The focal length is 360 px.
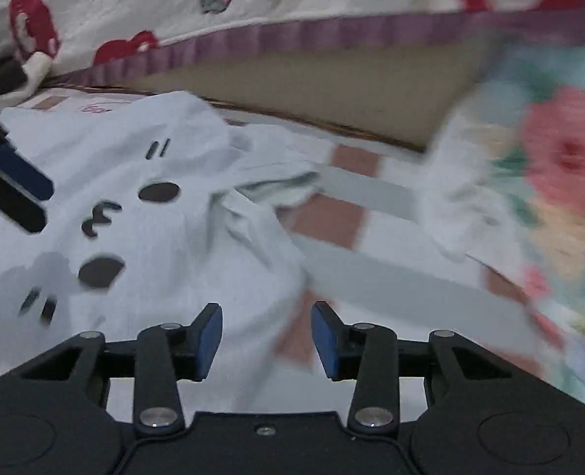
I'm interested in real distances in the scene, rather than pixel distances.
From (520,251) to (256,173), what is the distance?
30.1 centimetres

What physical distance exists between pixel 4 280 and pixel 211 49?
436 mm

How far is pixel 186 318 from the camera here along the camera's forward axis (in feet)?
0.866

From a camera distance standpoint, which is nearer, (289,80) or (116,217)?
(116,217)

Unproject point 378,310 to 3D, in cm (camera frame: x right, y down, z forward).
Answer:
(7.1, 6.0, 28.9)

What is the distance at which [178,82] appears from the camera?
0.569 metres

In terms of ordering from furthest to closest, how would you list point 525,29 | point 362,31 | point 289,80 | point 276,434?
point 289,80 > point 362,31 > point 525,29 > point 276,434

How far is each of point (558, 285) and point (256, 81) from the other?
48.9 cm

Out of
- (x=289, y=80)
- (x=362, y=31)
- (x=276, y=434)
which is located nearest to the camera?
(x=276, y=434)

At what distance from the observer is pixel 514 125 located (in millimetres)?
371

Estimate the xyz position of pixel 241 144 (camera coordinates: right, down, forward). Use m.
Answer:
(-0.062, -0.115, 0.440)

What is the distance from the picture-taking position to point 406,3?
1.137ft

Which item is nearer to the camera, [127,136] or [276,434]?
[276,434]

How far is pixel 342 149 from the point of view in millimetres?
475

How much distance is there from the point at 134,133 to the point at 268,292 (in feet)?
1.023

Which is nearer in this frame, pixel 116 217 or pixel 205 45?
pixel 116 217

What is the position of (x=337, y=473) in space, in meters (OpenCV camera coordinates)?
(0.008, 0.036, 0.047)

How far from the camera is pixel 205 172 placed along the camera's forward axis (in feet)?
1.317

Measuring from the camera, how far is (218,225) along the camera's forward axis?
0.345 metres

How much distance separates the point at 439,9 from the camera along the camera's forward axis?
329 mm

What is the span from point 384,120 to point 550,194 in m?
0.253

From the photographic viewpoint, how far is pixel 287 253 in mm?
327

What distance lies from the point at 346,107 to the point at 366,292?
30.6 cm
